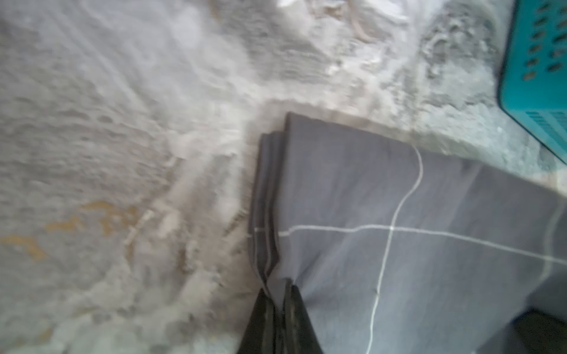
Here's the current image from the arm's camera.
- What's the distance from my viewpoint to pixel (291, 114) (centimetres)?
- 9.5 cm.
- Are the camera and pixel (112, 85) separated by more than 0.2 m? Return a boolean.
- False
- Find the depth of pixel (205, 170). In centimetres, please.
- 8.7 cm.
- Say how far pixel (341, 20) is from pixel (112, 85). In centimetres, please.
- 11.2 cm.
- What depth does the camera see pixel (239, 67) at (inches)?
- 3.5 in.
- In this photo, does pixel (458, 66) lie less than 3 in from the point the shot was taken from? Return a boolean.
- False
